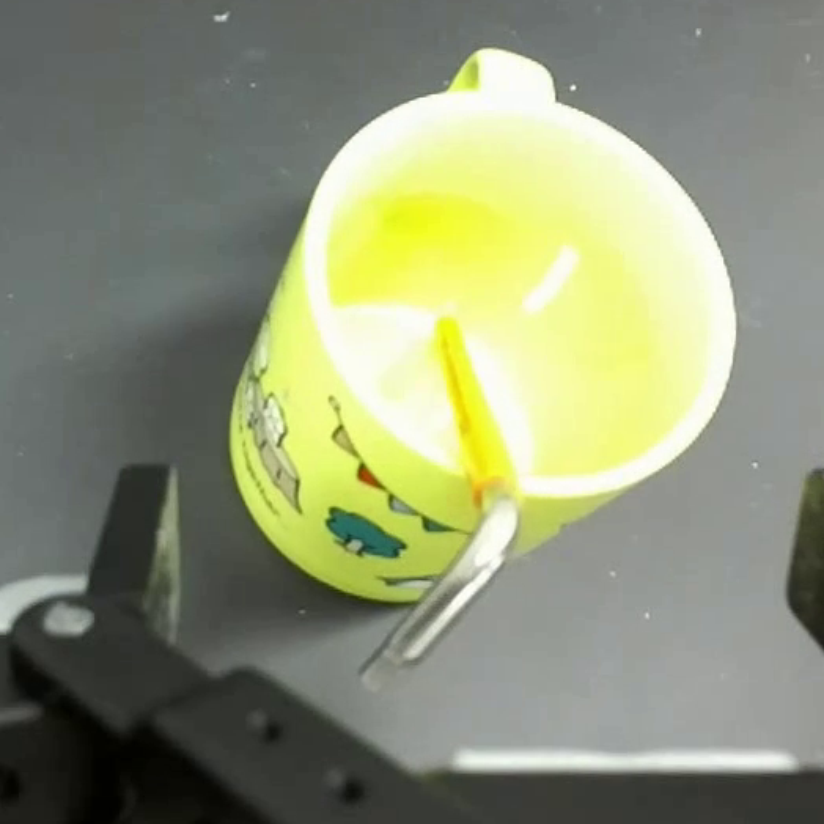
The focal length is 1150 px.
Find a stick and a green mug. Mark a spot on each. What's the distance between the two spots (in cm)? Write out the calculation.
Stick: at (470, 417), depth ≈ 20.7 cm
Green mug: at (318, 494), depth ≈ 24.1 cm
Difference in the image plane ≈ 3.1 cm
Depth difference = 24.1 - 20.7 = 3.4 cm
Straight-line distance = √(difference in the image plane² + depth difference²) = √(3.1² + 3.4²) = 4.6 cm
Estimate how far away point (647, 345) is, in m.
0.243
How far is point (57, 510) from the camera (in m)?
0.286
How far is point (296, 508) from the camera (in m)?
0.256
